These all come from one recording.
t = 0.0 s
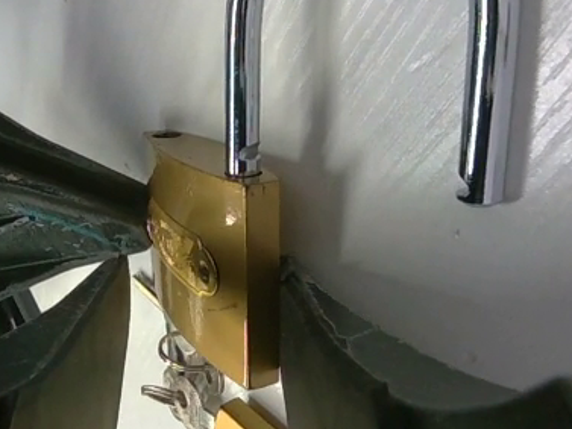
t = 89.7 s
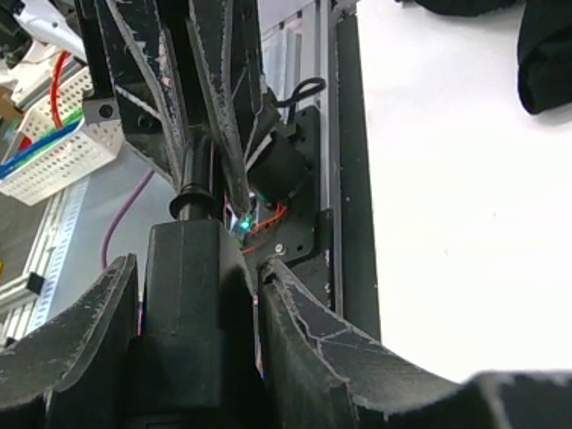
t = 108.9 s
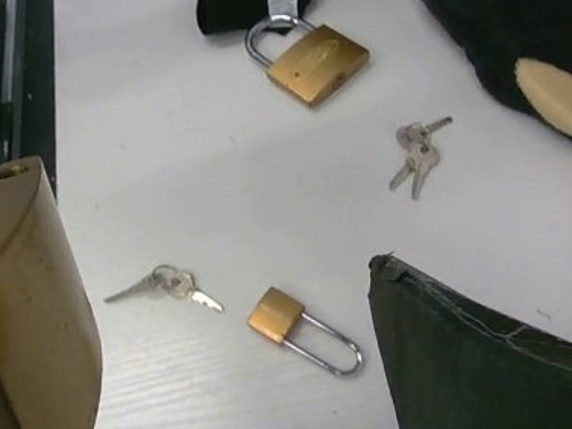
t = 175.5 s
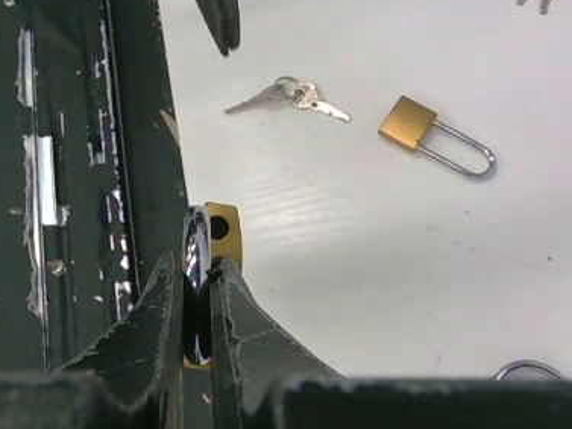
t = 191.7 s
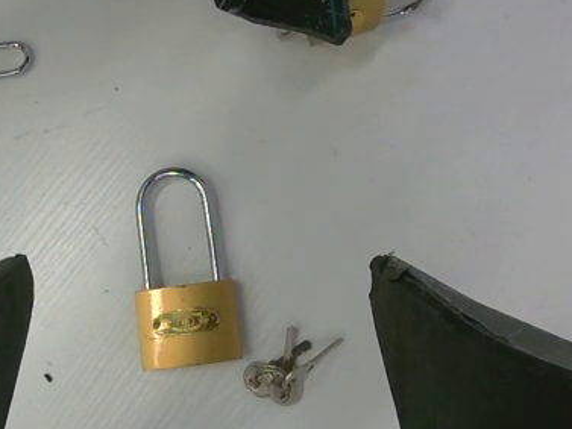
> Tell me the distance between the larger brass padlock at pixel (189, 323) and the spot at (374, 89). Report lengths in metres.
0.176
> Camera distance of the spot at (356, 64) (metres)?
0.366
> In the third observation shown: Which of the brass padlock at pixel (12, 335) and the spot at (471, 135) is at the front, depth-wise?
brass padlock at pixel (12, 335)
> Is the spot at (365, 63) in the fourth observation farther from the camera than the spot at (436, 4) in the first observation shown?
Yes.
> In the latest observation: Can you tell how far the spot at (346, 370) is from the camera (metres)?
0.340
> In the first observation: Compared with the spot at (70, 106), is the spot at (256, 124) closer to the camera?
Yes.
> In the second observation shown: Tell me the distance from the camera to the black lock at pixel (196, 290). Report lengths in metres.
0.125
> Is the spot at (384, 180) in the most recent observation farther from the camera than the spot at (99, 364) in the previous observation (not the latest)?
Yes.
